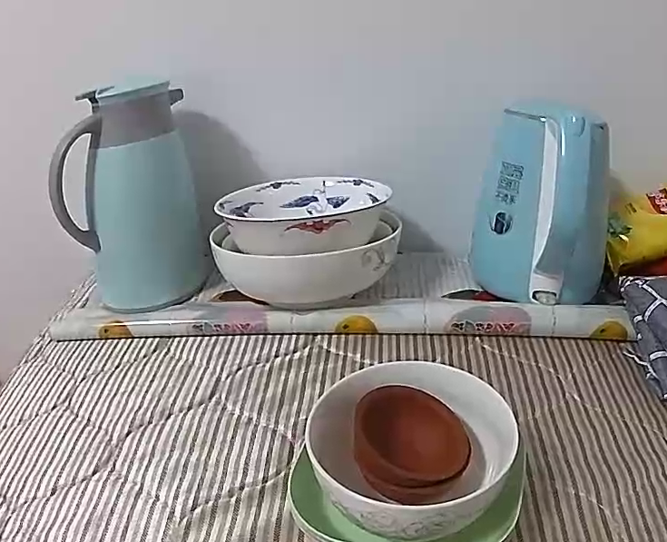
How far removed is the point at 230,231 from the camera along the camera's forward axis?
547 millimetres

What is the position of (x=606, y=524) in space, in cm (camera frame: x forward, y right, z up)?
(30.9, 18.1, -16.1)

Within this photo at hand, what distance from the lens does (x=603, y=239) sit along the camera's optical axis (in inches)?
21.08

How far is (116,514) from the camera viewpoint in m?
0.346

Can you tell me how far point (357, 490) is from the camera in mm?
293

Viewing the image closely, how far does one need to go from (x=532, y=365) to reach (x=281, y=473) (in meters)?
0.242

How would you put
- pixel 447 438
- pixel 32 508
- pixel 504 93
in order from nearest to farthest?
pixel 447 438 < pixel 32 508 < pixel 504 93

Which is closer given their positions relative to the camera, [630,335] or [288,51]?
[630,335]

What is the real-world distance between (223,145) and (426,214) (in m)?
0.257

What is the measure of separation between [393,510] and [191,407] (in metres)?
0.242

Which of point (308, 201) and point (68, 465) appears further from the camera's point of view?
point (308, 201)

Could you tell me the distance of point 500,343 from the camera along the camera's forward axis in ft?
1.645

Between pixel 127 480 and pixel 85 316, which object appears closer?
pixel 127 480

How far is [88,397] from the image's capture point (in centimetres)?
46.7

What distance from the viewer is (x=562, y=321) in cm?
49.2

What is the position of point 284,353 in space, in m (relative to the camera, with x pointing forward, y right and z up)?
(0.503, -0.045, -0.074)

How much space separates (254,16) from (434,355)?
0.425 meters

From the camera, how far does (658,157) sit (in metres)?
0.615

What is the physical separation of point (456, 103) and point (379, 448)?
0.445 meters

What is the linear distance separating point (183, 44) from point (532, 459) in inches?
22.38

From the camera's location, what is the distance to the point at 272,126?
639mm

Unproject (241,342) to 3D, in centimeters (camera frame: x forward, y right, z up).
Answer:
(52.1, -8.7, -6.5)

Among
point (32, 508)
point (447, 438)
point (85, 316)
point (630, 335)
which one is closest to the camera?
point (447, 438)
